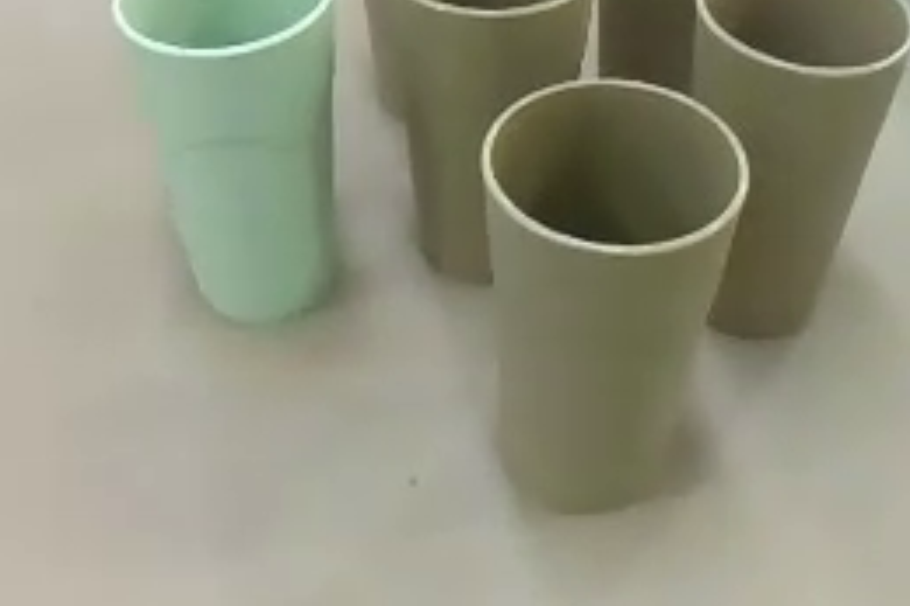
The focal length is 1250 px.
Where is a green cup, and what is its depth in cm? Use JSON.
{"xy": [201, 85], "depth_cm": 46.1}
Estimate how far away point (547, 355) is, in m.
0.427
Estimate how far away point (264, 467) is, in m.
0.514
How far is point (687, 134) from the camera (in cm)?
43.4
